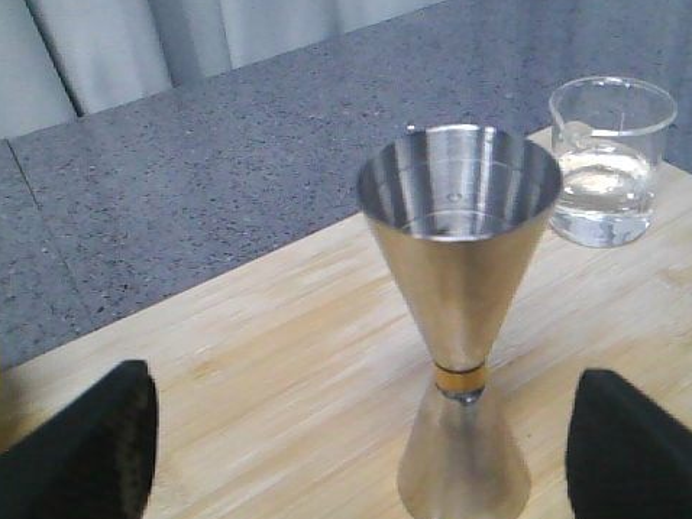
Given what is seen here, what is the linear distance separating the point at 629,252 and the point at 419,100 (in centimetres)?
21.1

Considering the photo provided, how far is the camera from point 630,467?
96 millimetres

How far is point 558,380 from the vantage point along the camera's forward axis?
0.259 m

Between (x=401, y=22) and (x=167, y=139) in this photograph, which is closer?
(x=167, y=139)

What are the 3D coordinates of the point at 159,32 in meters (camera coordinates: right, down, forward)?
(-0.135, -0.165, 0.516)

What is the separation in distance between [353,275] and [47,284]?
0.519ft

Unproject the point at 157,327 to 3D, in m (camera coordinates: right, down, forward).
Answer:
(-0.078, 0.028, 0.302)

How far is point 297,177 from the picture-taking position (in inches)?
16.36

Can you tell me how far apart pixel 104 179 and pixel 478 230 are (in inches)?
12.46

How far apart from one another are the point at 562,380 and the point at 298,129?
26.2 cm

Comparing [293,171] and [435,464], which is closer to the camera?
[435,464]

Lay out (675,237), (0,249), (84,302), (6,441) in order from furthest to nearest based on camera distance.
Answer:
(0,249) → (84,302) → (675,237) → (6,441)

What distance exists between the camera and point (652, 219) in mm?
323

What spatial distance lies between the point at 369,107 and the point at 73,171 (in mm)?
192

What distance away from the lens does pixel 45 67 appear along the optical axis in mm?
483

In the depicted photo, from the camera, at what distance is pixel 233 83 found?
1.716ft

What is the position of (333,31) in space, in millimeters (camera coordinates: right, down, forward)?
(-10, -192, 589)

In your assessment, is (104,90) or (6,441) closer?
(6,441)

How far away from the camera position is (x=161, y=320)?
305 mm

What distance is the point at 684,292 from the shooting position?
0.937ft

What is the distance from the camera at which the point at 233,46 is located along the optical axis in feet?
1.771

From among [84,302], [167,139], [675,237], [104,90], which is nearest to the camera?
[675,237]

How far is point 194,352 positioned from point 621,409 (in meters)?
0.213
